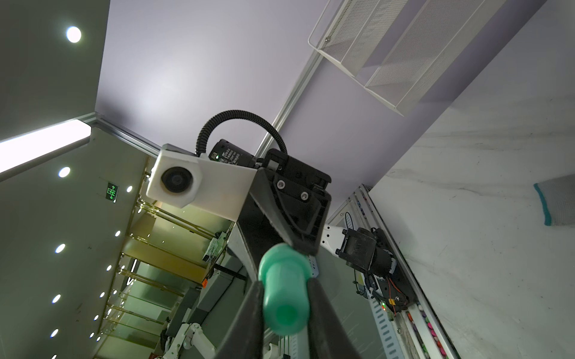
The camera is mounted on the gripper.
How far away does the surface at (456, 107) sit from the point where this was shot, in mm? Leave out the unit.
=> 555
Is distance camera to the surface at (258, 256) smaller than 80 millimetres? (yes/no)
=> No.
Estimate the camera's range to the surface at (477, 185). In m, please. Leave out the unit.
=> 0.42
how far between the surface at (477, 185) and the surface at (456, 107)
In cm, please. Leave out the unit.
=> 25
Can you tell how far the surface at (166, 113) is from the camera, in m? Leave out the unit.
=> 0.66
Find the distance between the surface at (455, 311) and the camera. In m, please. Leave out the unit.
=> 0.36
